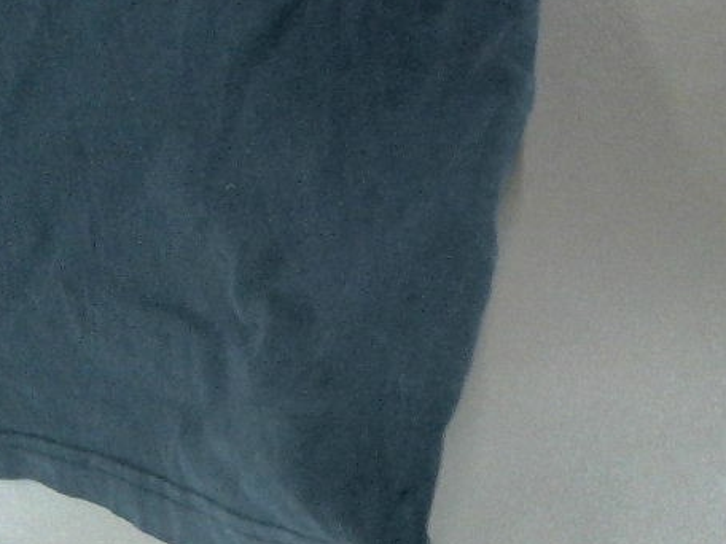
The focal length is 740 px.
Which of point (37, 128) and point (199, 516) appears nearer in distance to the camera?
point (37, 128)

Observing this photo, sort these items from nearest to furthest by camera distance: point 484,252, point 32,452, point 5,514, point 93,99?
point 484,252
point 93,99
point 32,452
point 5,514

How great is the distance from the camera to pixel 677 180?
19.7cm

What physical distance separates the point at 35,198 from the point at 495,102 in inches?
6.39

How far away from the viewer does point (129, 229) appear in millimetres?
249

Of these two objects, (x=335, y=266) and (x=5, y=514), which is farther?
(x=5, y=514)

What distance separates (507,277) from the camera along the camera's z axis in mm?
219

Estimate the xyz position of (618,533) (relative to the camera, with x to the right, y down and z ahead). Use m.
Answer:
(0.079, 0.081, 0.233)

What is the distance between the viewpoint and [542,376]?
8.87 inches

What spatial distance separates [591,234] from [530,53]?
5.3cm

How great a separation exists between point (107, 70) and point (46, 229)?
6.2cm

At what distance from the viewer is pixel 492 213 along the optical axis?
210mm

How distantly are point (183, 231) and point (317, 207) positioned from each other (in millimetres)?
48

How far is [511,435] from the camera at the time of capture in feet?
0.77

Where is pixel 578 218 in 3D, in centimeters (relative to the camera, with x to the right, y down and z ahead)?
(6.1, -1.5, 20.8)

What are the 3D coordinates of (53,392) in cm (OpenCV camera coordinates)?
(-11.9, 4.6, 28.2)

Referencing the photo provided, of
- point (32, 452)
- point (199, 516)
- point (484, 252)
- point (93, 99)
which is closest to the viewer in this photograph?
point (484, 252)

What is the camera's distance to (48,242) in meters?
0.26

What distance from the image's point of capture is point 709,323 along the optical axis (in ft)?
0.68

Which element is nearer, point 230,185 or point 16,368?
point 230,185

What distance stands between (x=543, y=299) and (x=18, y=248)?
18.3 centimetres

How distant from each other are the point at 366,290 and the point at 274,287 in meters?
0.03

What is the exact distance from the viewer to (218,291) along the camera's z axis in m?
0.24
